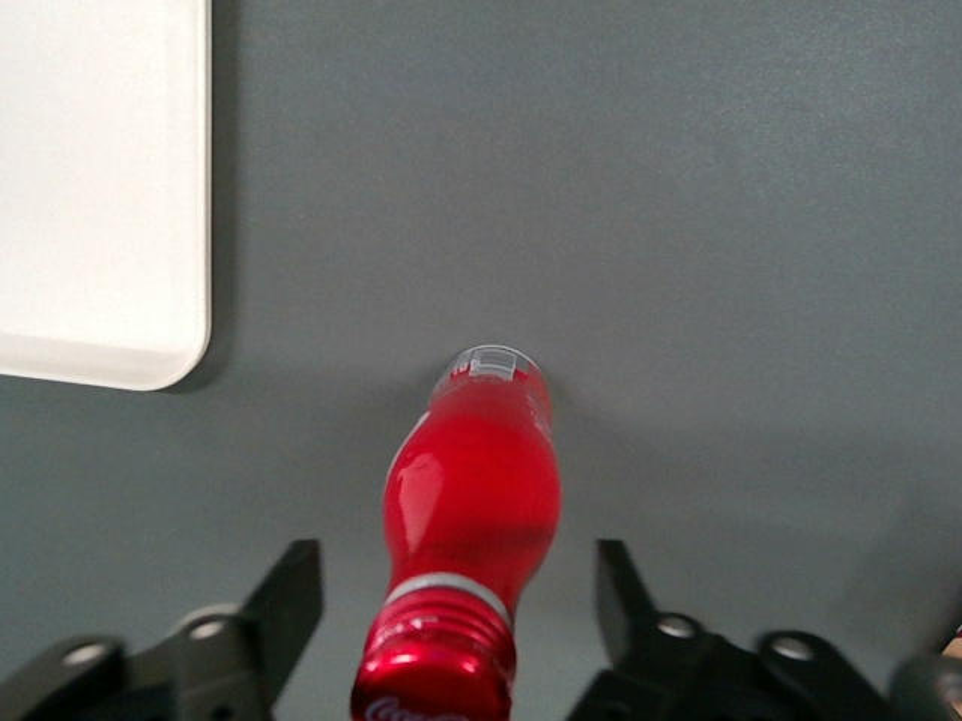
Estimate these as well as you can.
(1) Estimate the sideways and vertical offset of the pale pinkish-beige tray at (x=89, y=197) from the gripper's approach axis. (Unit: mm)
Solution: Go 173 millimeters left and 113 millimeters up.
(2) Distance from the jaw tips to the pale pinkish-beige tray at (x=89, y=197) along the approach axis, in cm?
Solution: The pale pinkish-beige tray at (x=89, y=197): 12 centimeters.
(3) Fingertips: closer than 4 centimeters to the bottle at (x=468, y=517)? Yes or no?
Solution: Yes
